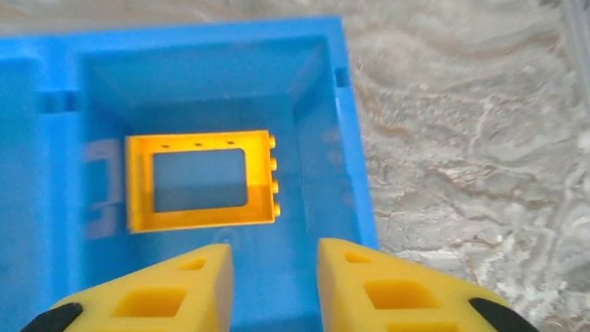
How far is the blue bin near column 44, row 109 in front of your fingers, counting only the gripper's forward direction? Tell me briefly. About 10.3 cm.
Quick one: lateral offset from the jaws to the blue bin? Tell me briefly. 11.1 cm to the left or so.
